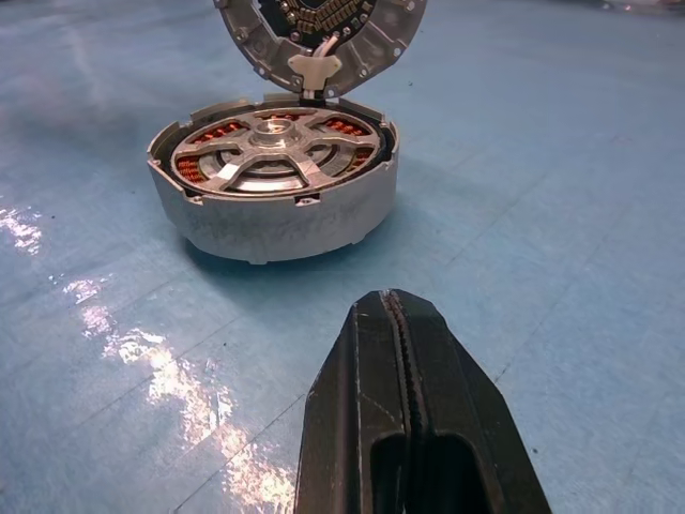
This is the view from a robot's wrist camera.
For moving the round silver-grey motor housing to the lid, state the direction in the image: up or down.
up

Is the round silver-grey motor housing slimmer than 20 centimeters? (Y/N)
Y

